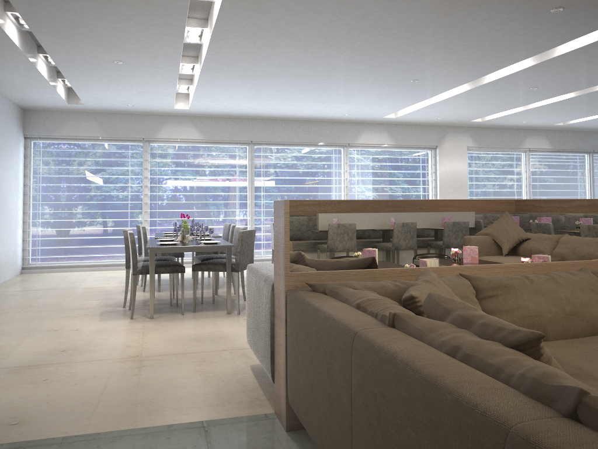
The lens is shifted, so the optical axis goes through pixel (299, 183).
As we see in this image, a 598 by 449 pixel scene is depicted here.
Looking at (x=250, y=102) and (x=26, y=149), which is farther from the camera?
(x=26, y=149)

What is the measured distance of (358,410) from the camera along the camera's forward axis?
1.41m

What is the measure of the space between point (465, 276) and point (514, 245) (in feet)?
1.45

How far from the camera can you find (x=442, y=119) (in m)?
9.10

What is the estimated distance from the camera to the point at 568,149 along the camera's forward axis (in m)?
10.6

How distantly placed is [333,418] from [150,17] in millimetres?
3515

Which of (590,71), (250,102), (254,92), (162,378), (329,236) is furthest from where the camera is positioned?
(250,102)

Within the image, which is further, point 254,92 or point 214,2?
point 254,92

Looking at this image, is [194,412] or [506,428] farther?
[194,412]

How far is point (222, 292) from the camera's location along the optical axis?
5987 millimetres

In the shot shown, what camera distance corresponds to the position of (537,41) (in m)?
4.82

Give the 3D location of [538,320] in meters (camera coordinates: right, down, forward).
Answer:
(1.01, 0.58, 2.18)

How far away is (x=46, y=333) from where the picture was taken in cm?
405

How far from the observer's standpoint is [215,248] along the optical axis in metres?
4.73

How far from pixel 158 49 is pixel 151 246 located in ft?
6.19

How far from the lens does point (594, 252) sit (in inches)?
107

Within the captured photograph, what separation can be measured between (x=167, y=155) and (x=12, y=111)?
2.34 m

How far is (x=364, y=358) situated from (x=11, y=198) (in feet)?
23.8

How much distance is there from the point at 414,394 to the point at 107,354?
2.88 metres

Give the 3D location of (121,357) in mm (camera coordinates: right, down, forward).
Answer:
(-1162, 1137, 3384)

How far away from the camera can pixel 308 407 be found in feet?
6.19

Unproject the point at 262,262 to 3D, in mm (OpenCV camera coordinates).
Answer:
(-621, 1332, 8784)

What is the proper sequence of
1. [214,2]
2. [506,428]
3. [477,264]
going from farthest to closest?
[214,2] → [477,264] → [506,428]
